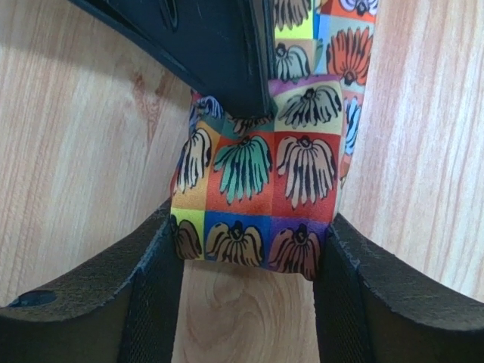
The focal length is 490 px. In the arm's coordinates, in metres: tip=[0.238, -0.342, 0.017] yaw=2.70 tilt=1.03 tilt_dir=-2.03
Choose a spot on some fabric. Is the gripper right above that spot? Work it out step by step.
Fabric: pixel (262, 167)
Going straight down, the gripper lands at: (248, 211)
Error right in the image ≈ 0.003 m
Error up in the image ≈ 0.010 m
Image right, in the arm's axes = (cos(yaw), sin(yaw)) = (cos(2.70), sin(2.70)) = (-0.904, 0.427)
Image up, in the arm's axes = (-sin(yaw), cos(yaw)) = (-0.427, -0.904)
Move = error right · image right + error up · image up = 0.003 · (-0.904, 0.427) + 0.010 · (-0.427, -0.904) = (-0.007, -0.008) m
Target = tip + move = (0.238, -0.342) + (-0.007, -0.008) = (0.231, -0.350) m
Length of the move = √((-0.007)² + (-0.008)²) = 0.011 m
Lined up (within 0.02 m)? 0.011 < 0.02, so yes
